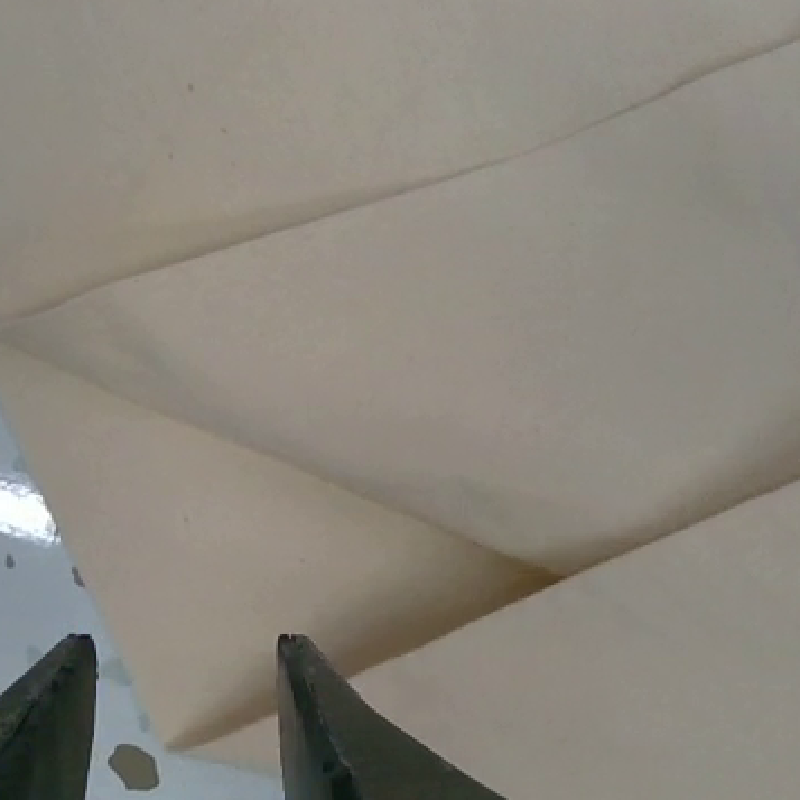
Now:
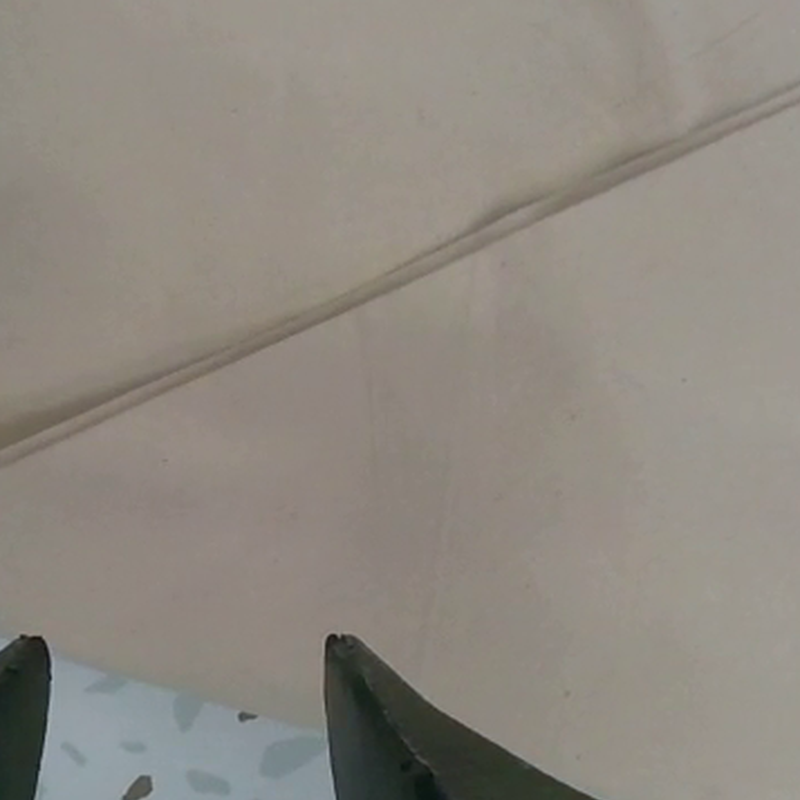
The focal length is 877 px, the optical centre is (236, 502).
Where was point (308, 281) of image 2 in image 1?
[500, 122]
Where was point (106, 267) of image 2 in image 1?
[324, 98]
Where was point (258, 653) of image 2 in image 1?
[428, 479]
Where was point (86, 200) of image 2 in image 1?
[312, 37]
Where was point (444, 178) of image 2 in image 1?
[629, 33]
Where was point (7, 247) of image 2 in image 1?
[240, 75]
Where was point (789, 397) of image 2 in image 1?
out of view
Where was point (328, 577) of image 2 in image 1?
[498, 407]
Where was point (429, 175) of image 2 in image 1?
[615, 30]
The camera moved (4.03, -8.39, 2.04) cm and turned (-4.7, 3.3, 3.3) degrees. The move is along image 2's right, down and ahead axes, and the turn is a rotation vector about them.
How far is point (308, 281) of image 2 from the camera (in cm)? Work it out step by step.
In image 1: (500, 122)
Lens distortion: small
With the camera's turn undone = (500, 122) rotated by (4.7, -3.3, -3.3) degrees = (431, 26)
Parallax in y = 26 - 281 = -255 px
Pixels from centre = 26 - 502 = -476 px
Depth = (focal length * move down - pixels from centre * move ahead) / parallax = (877 * (-8.39) - (-476) * 2.04) / (-255) = (-7358.03 - (-971.04)) / (-255) = -6386.99 / (-255) = 25.0 cm
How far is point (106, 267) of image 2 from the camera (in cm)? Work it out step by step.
In image 1: (324, 98)
Lens distortion: small
With the camera's turn undone = (324, 98) rotated by (4.7, -3.3, -3.3) degrees = (249, 6)
Parallax in y = 6 - 267 = -261 px
Pixels from centre = 6 - 502 = -496 px
Depth = (focal length * move down - pixels from centre * move ahead) / parallax = (877 * (-8.39) - (-496) * 2.04) / (-261) = (-7358.03 - (-1011.84)) / (-261) = -6346.19 / (-261) = 24.3 cm
